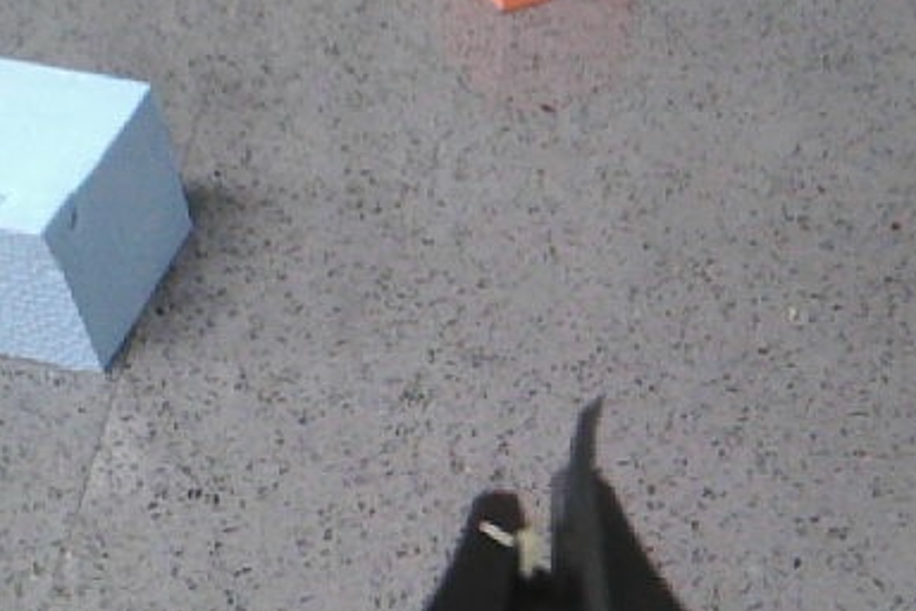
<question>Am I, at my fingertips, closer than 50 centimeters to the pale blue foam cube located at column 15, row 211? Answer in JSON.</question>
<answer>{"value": true}</answer>
